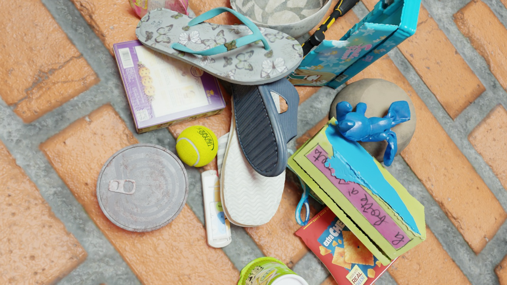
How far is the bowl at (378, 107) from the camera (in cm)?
67.1
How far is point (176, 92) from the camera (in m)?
0.576
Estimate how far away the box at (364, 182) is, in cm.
58.7
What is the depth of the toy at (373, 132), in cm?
57.5
